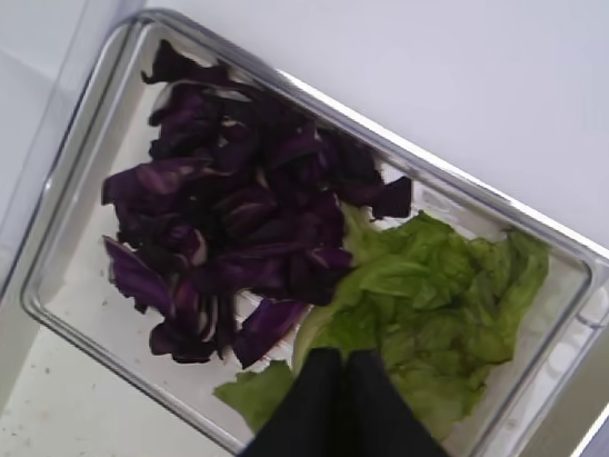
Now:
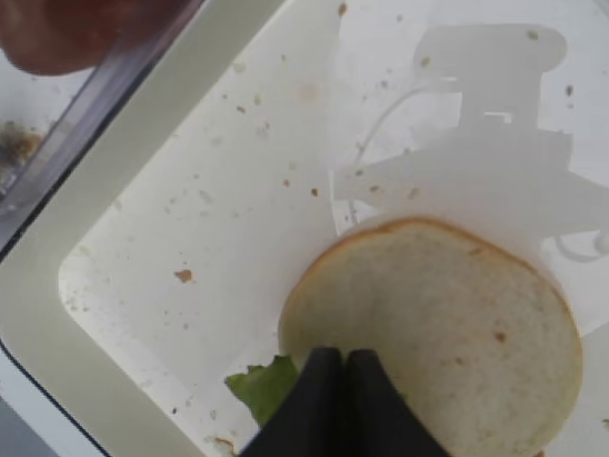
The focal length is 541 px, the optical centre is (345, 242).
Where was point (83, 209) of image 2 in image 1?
out of view
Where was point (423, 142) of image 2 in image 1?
[105, 429]
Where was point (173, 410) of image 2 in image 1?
out of view
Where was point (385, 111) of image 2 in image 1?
[81, 417]
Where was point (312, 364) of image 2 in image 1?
on the gripper
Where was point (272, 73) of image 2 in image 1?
[21, 411]
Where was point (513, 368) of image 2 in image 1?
out of view
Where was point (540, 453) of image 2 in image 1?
out of view
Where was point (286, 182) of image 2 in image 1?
out of view
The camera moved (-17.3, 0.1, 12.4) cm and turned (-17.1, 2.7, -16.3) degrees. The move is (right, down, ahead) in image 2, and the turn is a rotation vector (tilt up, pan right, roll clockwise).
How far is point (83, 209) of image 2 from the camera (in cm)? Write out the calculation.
Same point in image 1: out of view, so can't triangulate
Depth by eye ≈ 19.3 cm
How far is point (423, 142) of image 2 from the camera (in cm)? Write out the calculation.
Same point in image 1: (105, 429)
Lens distortion: small
Without the rotation = (105, 429) rotated by (17.1, -2.7, 16.3) degrees = (64, 189)
Parallax in x = 64 − 423 = -359 px
Pixels from centre = 64 − 345 = -281 px
Depth = (focal length × move right − pixels from centre × move ahead) ÷ parallax = (541 × (-17.3) − (-281) × 12.4) ÷ (-359) = (-9359.3 − (-3484.4)) ÷ (-359) = -5874.9 ÷ (-359) = 16.4 cm
